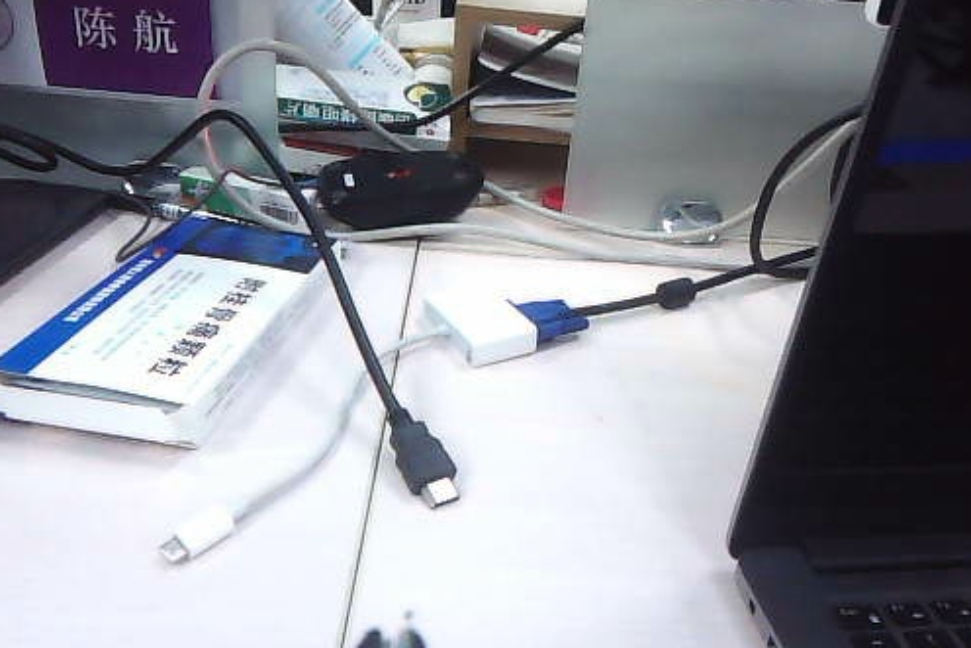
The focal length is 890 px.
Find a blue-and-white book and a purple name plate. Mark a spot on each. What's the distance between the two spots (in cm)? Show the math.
Blue-and-white book: at (159, 324), depth ≈ 40.0 cm
Purple name plate: at (139, 28), depth ≈ 55.1 cm
Gap across the image ≈ 19.1 cm
Depth gap = 55.1 - 40.0 = 15.1 cm
Straight-line distance = √(gap across the image² + depth gap²) = √(19.1² + 15.1²) = 24.3 cm
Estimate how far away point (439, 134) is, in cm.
63.2
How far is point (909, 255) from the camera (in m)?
0.261
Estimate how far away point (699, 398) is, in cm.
43.0
